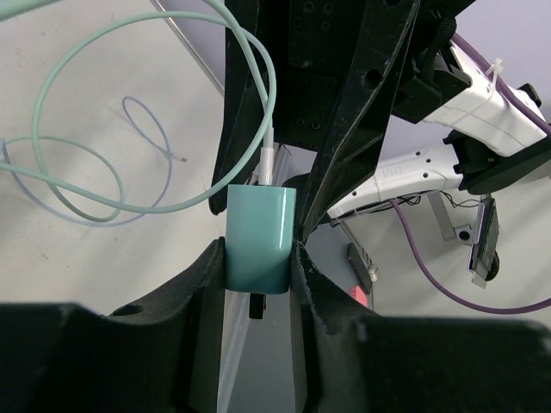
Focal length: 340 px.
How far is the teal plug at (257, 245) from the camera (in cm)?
13.2
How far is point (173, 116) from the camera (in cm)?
53.0
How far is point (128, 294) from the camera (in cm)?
36.8
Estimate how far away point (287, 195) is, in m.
0.131
